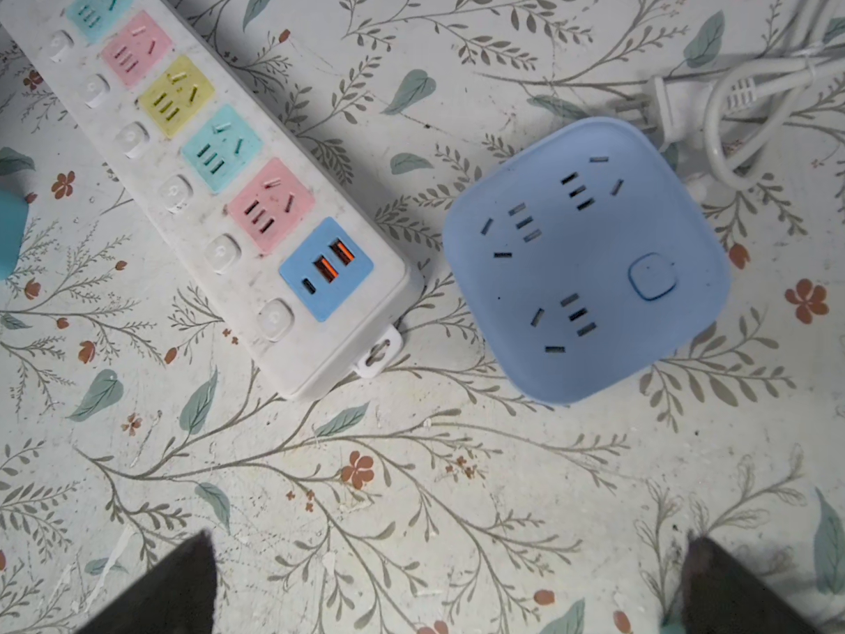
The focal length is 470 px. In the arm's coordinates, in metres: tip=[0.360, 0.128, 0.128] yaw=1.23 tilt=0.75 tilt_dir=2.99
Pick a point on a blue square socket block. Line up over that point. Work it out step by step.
Blue square socket block: pixel (588, 257)
Where the gripper would land: (492, 489)
Offset right in the image ≈ 0.044 m
Offset up in the image ≈ 0.086 m
Image right, in the arm's axes = (cos(yaw), sin(yaw)) = (cos(1.23), sin(1.23)) = (0.334, 0.942)
Image up, in the arm's axes = (-sin(yaw), cos(yaw)) = (-0.942, 0.334)
Move = offset right * image right + offset up * image up = 0.044 * (0.334, 0.942) + 0.086 * (-0.942, 0.334) = (-0.066, 0.070) m
New position = tip + move = (0.360, 0.128) + (-0.066, 0.070) = (0.294, 0.198) m
Distance to move = sqrt((-0.066)^2 + 0.070^2) = 0.096 m
Already lined up (within 0.02 m)? 0.096 >= 0.02, so no
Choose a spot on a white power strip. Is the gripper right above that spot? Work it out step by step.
White power strip: pixel (211, 161)
Where the gripper would land: (492, 489)
Offset right in the image ≈ -0.130 m
Offset up in the image ≈ 0.144 m
Image right, in the arm's axes = (cos(yaw), sin(yaw)) = (cos(1.23), sin(1.23)) = (0.334, 0.942)
Image up, in the arm's axes = (-sin(yaw), cos(yaw)) = (-0.942, 0.334)
Move = offset right * image right + offset up * image up = -0.130 * (0.334, 0.942) + 0.144 * (-0.942, 0.334) = (-0.179, -0.074) m
New position = tip + move = (0.360, 0.128) + (-0.179, -0.074) = (0.181, 0.054) m
Distance to move = sqrt((-0.179)^2 + (-0.074)^2) = 0.194 m
Lined up (within 0.02 m)? 0.194 >= 0.02, so no
